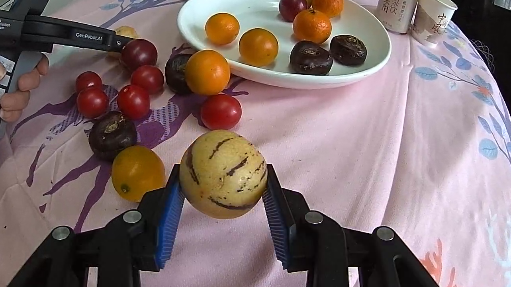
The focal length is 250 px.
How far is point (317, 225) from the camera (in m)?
0.070
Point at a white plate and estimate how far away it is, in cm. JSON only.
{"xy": [255, 5], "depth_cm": 34.2}
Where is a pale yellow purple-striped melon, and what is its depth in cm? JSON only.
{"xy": [223, 180], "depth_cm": 9.5}
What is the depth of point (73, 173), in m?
0.169
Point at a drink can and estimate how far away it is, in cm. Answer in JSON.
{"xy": [396, 1], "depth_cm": 27.5}
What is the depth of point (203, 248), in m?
0.132
